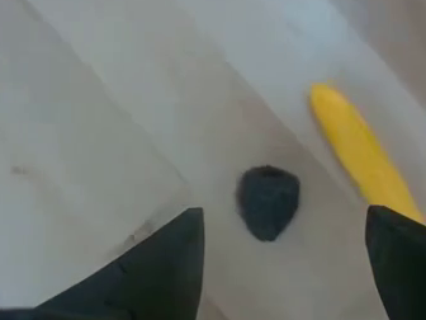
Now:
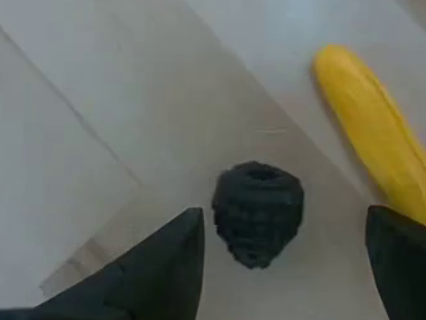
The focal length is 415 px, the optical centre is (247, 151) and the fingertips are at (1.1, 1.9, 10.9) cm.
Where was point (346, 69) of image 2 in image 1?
[333, 101]
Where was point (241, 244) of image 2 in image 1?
[256, 223]
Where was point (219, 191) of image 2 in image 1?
[240, 186]
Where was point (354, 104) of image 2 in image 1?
[338, 126]
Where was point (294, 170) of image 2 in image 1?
[295, 171]
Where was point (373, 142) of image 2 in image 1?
[351, 153]
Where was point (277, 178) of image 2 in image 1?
[282, 177]
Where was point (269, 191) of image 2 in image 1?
[276, 185]
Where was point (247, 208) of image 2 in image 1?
[260, 198]
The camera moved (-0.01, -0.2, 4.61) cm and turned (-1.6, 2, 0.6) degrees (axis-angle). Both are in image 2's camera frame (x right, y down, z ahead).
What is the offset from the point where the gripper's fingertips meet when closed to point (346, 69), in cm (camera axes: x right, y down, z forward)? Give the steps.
Match in image 1: (333, 101)
Lens distortion: small
Without the rotation = (333, 101) rotated by (1.6, -2, -0.6) degrees = (318, 89)
Shift in x = 318 - 346 = -28 px
Pixels from centre = 318 - 247 = 71 px
Depth = (focal length * move right - pixels from centre * move ahead) / shift = (415 * (-0.01) - 71 * 4.61) / (-28) = (-4.15 - 327.31) / (-28) = -331.46 / (-28) = 11.8 cm
Right of the camera = (x - centre x) * depth / focal length = (346 - 247) * 11.8 / 415 = 2.8 cm
Down from the camera = (y - centre y) * depth / focal length = (69 - 151) * 11.8 / 415 = -2.3 cm
From the fingertips = (right, down, depth) - fingertips = (2.8, -2.3, 11.8) - (1.1, 1.9, 10.9) = (1.7, -4.2, 0.9) cm
Between the fingers? no
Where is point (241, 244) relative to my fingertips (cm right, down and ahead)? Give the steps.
Match in image 1: (256, 223)
Lens distortion: small
Without the rotation = (256, 223) rotated by (1.6, -2, -0.6) degrees = (242, 211)
Shift in y = 211 - 244 = -33 px
Pixels from centre = 211 - 151 = 60 px
Depth = (focal length * move down - pixels from centre * move ahead) / shift = (415 * (-0.2) - 60 * 4.61) / (-33) = (-83 - 276.6) / (-33) = -359.6 / (-33) = 10.9 cm
Right of the camera = (x - centre x) * depth / focal length = (241 - 247) * 10.9 / 415 = -0.2 cm
Down from the camera = (y - centre y) * depth / focal length = (244 - 151) * 10.9 / 415 = 2.4 cm
From the fingertips = (right, down, depth) - fingertips = (-0.2, 2.4, 10.9) - (1.1, 1.9, 10.9) = (-1.3, 0.5, 0.0) cm
Between the fingers? yes
